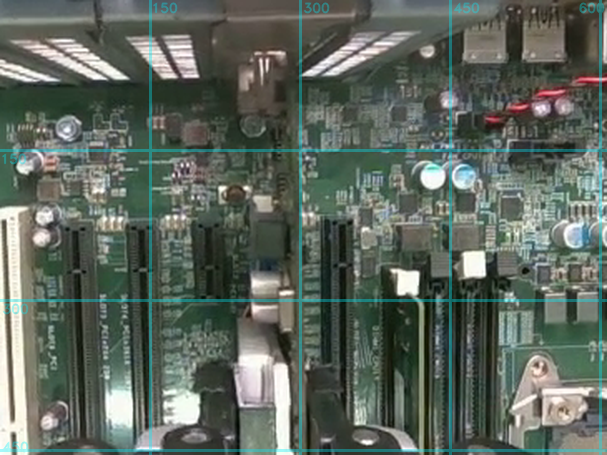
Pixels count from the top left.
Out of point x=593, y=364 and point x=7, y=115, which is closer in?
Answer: The nearer one is point x=7, y=115.
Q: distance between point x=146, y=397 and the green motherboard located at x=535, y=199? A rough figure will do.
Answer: I get 0.14 metres.
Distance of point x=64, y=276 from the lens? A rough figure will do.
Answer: Roughly 0.20 metres from the viewpoint.
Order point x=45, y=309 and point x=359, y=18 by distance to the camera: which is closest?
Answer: Point x=359, y=18, it seems.
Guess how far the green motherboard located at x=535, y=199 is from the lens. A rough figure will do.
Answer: It's about 0.22 metres away.
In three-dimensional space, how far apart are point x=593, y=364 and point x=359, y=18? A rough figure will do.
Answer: 0.17 metres
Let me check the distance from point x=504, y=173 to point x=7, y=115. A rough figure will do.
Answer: About 0.16 metres, straight-line.
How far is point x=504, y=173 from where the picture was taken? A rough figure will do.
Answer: Depth: 0.22 metres.
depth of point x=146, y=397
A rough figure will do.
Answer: 0.21 metres or so.
